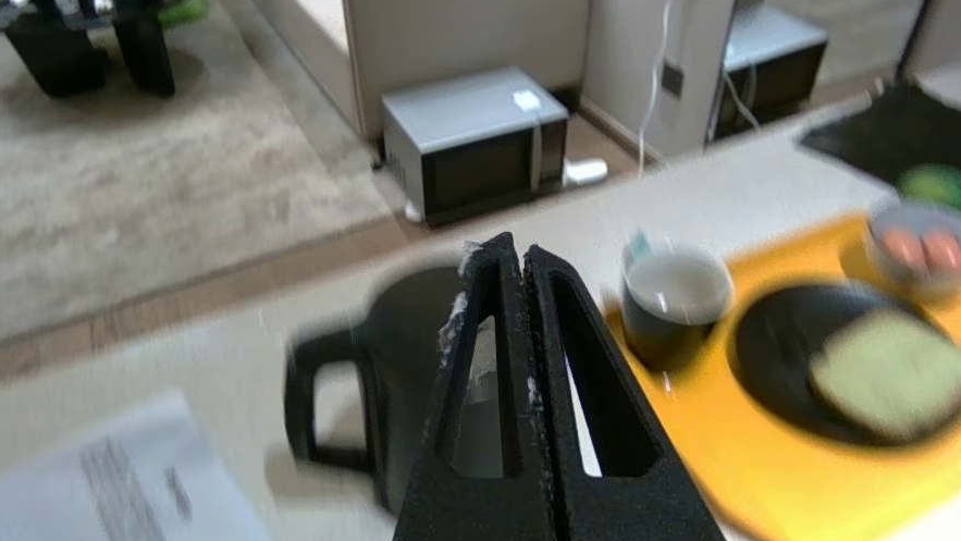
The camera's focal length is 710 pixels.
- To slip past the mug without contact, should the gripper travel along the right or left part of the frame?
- left
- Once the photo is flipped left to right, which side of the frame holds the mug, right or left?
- left
